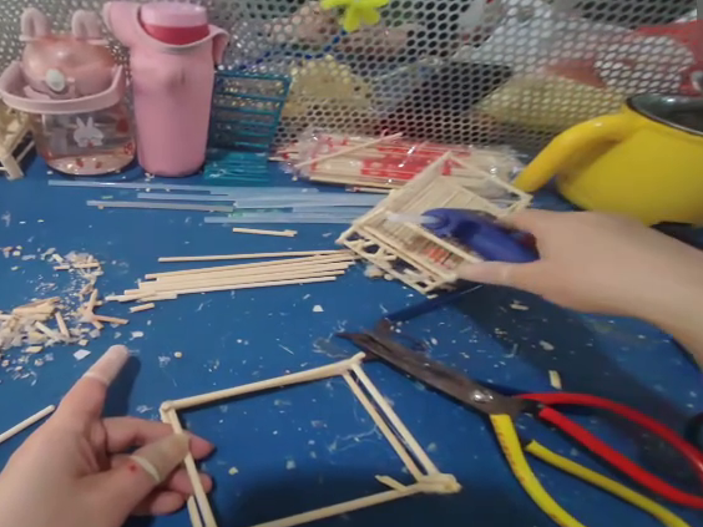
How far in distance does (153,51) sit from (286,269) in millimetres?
272

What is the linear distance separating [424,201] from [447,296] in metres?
0.12

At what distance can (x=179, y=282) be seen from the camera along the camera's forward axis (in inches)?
11.73

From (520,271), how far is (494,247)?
0.04 m

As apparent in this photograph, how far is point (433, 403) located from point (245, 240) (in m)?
0.22

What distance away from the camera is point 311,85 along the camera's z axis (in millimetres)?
531

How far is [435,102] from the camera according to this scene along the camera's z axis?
2.004 feet

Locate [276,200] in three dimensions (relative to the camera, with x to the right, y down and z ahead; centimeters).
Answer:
(-8.0, -9.1, 43.1)

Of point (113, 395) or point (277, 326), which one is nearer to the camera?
point (113, 395)

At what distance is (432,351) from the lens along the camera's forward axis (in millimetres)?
339

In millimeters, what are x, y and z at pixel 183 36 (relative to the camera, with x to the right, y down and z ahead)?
(-135, -255, 301)

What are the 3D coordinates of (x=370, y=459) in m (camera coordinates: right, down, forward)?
(0.008, 0.154, 0.256)

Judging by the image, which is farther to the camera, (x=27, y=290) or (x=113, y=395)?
(x=27, y=290)

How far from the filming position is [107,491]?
14.2 centimetres

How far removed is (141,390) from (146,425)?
0.150 feet

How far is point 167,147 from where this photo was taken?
376mm

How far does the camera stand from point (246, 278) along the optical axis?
1.076ft

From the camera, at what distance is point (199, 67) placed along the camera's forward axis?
1.073 feet

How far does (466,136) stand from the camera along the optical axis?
66.5 centimetres

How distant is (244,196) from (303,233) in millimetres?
91
